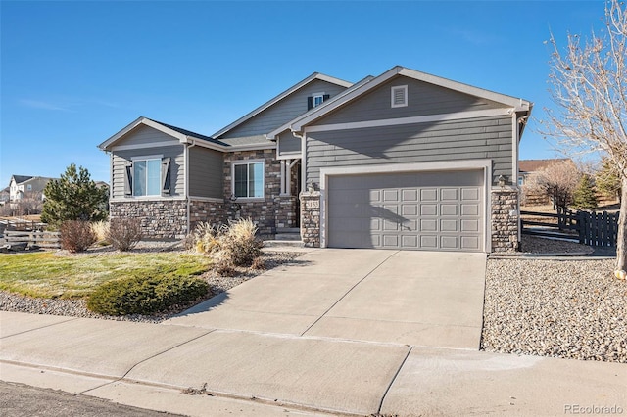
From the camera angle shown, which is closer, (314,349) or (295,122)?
(314,349)

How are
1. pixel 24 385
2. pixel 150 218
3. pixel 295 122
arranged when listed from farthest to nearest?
pixel 150 218, pixel 295 122, pixel 24 385

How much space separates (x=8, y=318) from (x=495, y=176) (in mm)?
11485

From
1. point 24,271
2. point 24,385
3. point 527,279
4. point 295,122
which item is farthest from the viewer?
point 295,122

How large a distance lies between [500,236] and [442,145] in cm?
304

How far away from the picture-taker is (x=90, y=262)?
11008mm

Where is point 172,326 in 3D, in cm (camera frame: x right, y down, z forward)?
(-217, 182, 599)

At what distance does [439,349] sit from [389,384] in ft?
3.83

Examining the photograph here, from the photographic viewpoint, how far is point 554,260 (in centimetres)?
946

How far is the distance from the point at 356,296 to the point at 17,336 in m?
5.30

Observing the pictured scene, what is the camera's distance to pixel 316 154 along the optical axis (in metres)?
12.9

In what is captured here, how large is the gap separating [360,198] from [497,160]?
409cm

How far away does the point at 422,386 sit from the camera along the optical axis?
3709mm

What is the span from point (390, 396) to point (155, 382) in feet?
7.95

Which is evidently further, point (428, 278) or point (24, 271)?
point (24, 271)

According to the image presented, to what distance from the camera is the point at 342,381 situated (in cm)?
386

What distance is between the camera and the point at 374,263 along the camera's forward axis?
972 cm

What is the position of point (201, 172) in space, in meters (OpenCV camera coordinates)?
(-4.71, -1.50, 16.33)

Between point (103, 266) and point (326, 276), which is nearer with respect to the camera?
point (326, 276)

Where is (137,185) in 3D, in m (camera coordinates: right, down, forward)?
(-7.54, -0.99, 16.67)

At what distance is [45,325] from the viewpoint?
243 inches

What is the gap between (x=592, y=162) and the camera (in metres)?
9.38

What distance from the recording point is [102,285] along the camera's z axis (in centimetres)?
785
